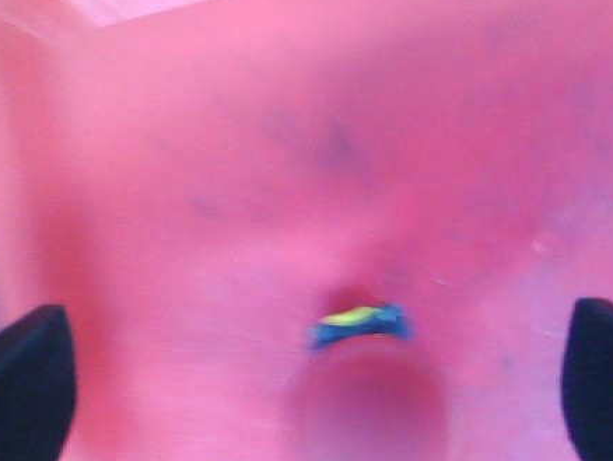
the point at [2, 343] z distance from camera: 3.9 inches
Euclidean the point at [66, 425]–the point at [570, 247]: 6.8 inches
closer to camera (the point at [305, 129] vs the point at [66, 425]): The point at [66, 425]
